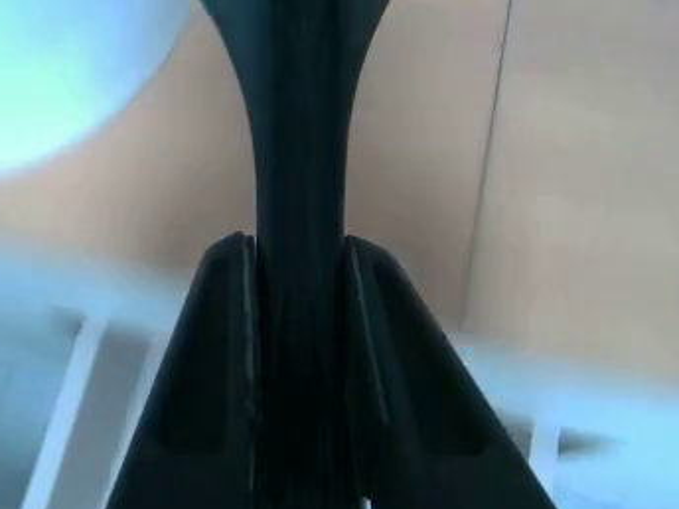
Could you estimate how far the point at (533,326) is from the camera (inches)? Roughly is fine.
~8 inches.

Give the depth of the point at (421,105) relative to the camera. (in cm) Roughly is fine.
~23 centimeters.

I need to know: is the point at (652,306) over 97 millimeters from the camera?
Yes.

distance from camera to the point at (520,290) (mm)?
~205 millimeters.

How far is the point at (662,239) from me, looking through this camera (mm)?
~212 millimeters.

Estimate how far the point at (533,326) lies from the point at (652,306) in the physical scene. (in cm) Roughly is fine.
~3 centimeters.

